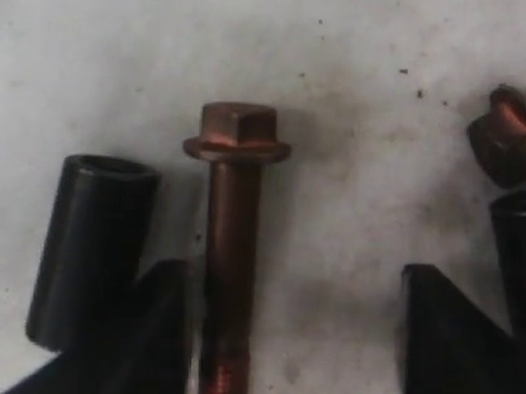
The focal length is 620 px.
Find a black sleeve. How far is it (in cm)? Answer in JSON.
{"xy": [93, 247], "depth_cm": 11.1}
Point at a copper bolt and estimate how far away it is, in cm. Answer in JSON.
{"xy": [236, 271], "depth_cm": 11.4}
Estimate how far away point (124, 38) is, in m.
0.122
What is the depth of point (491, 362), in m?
0.083
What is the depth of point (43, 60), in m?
0.122
